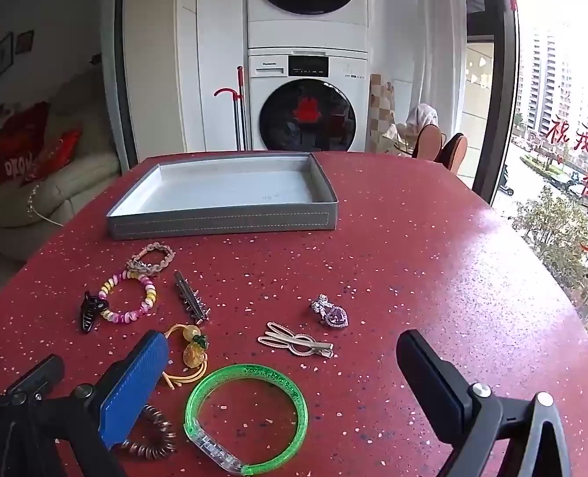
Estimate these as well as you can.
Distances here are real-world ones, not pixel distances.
The distance separating pixel (x=236, y=473) and pixel (x=388, y=35) is roughly 173 centimetres.
Pixel (x=236, y=473) sits 11 centimetres from the camera.
Between pixel (x=388, y=35) and pixel (x=217, y=294), the one closer to the camera is pixel (x=217, y=294).
Looking at pixel (x=248, y=27) and pixel (x=148, y=275), the one further back is pixel (x=248, y=27).
